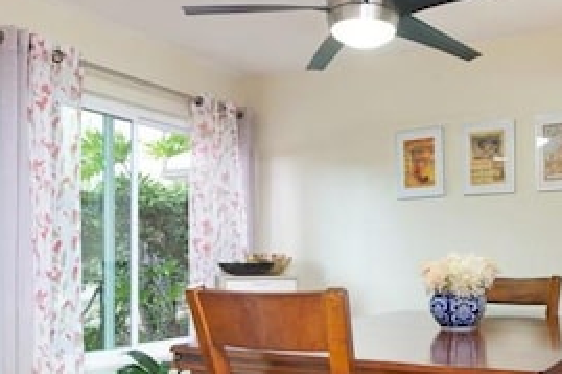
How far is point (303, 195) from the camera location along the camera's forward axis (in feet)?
13.9

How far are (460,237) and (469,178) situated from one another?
332 millimetres

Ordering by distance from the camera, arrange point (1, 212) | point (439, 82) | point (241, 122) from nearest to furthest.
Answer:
point (1, 212), point (439, 82), point (241, 122)

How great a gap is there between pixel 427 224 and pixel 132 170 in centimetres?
169

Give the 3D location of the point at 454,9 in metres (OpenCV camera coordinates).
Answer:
(0.85, -0.86, 3.16)

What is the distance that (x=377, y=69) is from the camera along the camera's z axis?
13.0 feet

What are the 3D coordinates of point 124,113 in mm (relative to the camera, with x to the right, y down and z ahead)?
(-817, -378, 3876)

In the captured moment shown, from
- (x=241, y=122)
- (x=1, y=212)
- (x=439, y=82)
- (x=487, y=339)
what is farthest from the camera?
(x=241, y=122)

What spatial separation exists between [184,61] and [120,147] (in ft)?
2.21

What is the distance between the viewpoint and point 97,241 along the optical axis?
146 inches

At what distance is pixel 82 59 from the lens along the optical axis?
140 inches

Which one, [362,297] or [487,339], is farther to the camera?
[362,297]

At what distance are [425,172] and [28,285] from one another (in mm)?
2083

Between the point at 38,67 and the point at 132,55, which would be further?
the point at 132,55

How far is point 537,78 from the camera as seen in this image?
3.33m

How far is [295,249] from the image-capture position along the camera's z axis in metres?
4.21

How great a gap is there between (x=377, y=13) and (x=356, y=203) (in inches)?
73.7

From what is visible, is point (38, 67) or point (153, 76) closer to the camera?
point (38, 67)

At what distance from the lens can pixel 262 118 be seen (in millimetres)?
4499

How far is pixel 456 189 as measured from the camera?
11.7ft

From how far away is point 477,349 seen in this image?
1.58m

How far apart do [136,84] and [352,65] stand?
1233 mm

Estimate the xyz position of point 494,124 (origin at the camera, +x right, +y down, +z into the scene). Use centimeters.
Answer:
(117, -35, 345)
